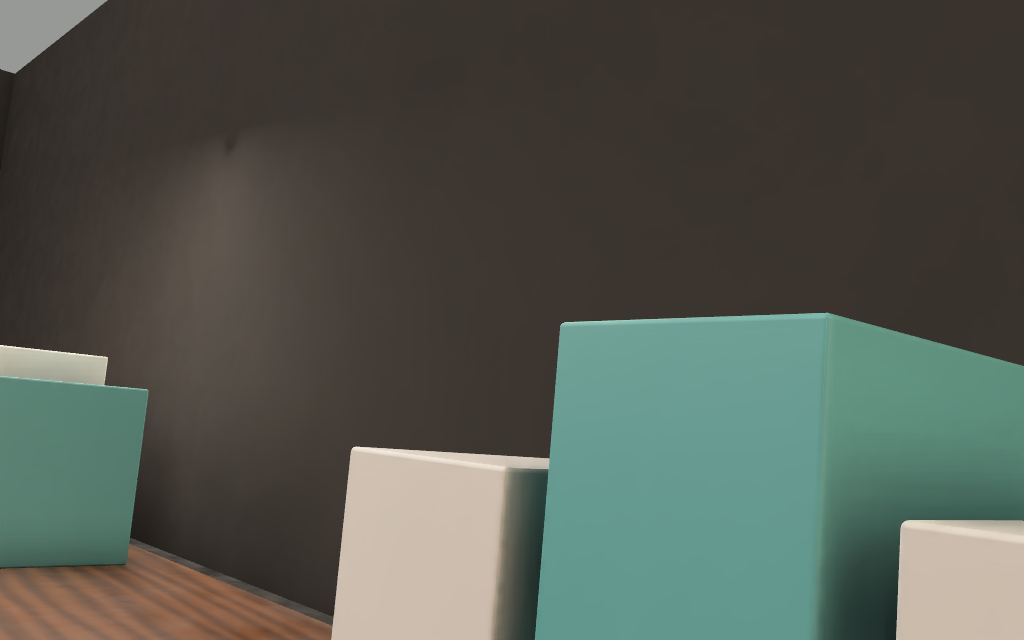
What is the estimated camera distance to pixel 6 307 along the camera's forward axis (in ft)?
6.17

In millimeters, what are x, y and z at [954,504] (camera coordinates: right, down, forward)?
(134, 56, 290)

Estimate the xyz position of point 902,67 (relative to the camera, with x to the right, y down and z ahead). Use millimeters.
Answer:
(217, -141, 534)

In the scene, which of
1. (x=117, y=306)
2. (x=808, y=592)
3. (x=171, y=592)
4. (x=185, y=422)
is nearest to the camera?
(x=808, y=592)

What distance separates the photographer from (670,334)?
284 mm

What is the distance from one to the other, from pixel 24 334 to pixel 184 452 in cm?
78.3

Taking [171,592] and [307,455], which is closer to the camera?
[171,592]

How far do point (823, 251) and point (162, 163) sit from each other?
1.07m

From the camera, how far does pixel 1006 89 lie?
1.606ft

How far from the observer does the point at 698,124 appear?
0.64 meters

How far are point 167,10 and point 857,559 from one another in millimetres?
1427

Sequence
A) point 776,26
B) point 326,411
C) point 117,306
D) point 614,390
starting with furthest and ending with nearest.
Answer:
point 117,306 → point 326,411 → point 776,26 → point 614,390

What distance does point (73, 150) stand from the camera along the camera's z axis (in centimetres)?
169.2

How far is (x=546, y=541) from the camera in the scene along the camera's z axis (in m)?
0.31

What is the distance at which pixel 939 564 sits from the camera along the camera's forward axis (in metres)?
0.22

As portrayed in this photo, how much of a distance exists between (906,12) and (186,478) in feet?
3.10

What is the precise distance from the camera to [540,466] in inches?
14.21

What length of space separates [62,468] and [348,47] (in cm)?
50.0

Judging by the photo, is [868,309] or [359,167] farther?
[359,167]

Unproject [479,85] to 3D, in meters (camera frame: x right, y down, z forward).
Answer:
(-0.028, -0.202, 0.825)

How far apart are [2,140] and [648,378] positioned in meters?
2.17

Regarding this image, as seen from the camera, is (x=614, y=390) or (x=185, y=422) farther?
(x=185, y=422)

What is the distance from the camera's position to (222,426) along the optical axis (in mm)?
1103
